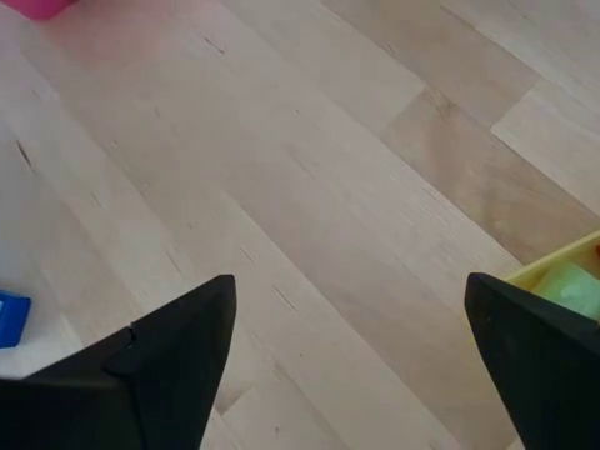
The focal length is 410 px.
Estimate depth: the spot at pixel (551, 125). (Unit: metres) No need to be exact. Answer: 0.23 m
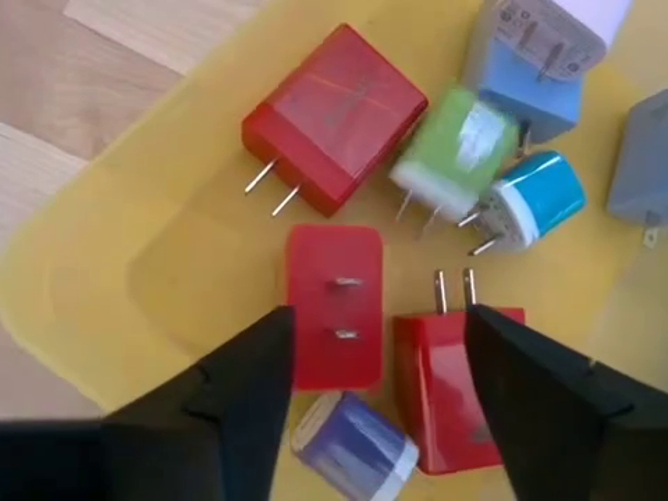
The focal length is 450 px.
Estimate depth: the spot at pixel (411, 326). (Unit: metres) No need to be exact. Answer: 0.16 m
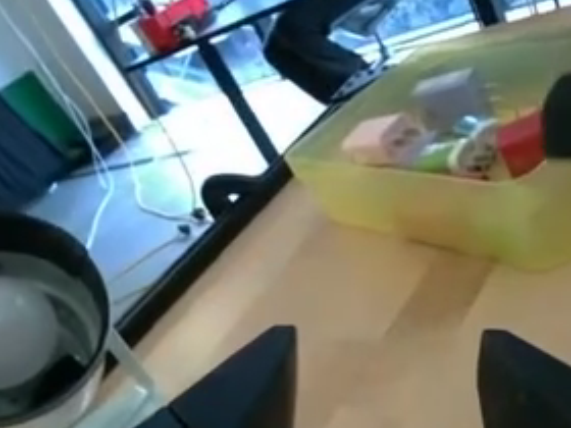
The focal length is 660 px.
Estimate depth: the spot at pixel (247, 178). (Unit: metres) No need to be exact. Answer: 0.67 m
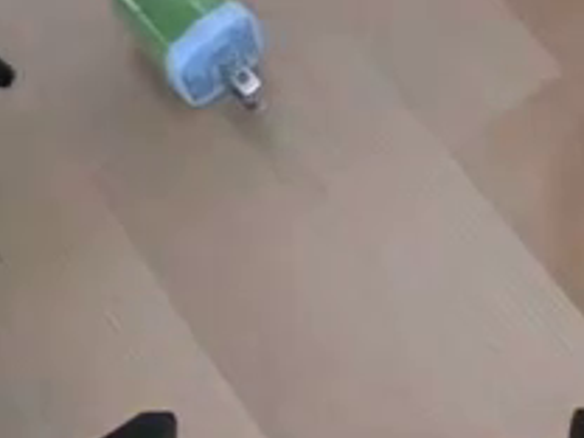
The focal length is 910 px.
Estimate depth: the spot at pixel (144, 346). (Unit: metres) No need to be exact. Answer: 0.25 m
